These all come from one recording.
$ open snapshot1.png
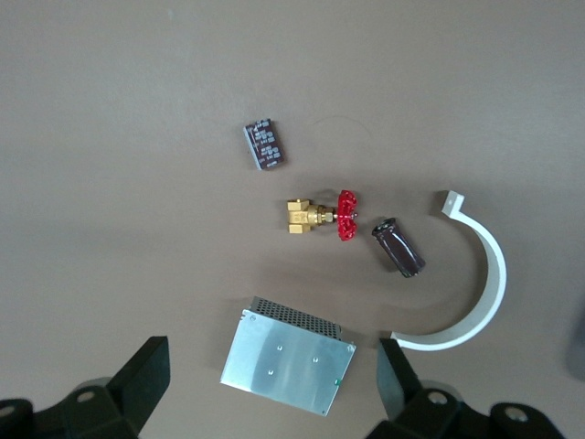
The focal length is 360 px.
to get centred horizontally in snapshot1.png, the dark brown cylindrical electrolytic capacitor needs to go left.
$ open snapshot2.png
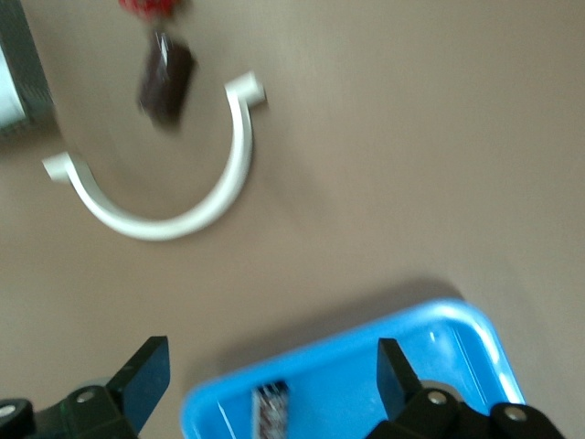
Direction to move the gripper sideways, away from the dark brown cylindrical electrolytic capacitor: right.
